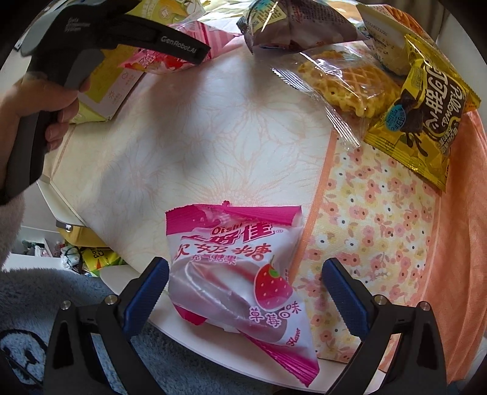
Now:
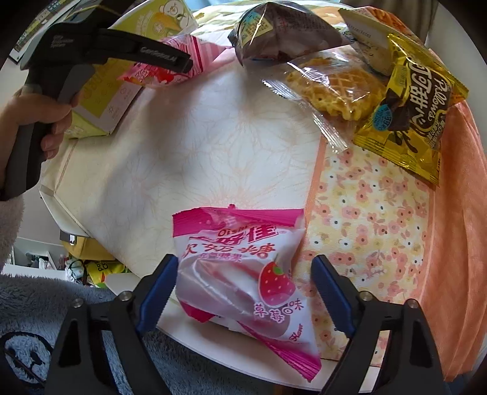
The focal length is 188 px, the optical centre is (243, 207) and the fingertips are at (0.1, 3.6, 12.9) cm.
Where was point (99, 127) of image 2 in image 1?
[98, 112]
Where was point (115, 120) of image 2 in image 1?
[115, 106]
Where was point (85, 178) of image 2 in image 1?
[82, 168]
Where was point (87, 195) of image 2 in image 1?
[84, 183]
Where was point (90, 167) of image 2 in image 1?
[88, 154]
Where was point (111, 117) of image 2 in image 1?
[111, 102]
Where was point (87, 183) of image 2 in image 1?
[84, 171]
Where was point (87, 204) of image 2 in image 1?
[84, 192]
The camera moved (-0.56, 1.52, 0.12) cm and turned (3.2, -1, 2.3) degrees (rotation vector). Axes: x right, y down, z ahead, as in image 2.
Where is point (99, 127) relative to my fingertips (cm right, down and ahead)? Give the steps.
Match in image 1: (98, 112)
Lens distortion: too large to triangulate
Depth by eye ≈ 19.4 cm
Right of the camera ≈ -21.0 cm
Down from the camera ≈ -11.6 cm
Offset = (right, down, depth) − fingertips = (-21.0, -11.6, 19.4) − (0.1, 3.6, 12.9) = (-21.1, -15.2, 6.5) cm
Between the fingers? no
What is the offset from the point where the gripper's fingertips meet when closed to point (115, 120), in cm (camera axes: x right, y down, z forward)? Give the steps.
Match in image 1: (115, 106)
Lens distortion: too large to triangulate
Depth by eye ≈ 19.9 cm
Right of the camera ≈ -18.1 cm
Down from the camera ≈ -12.3 cm
Offset = (right, down, depth) − fingertips = (-18.1, -12.3, 19.9) − (0.1, 3.6, 12.9) = (-18.2, -15.9, 7.0) cm
Between the fingers? no
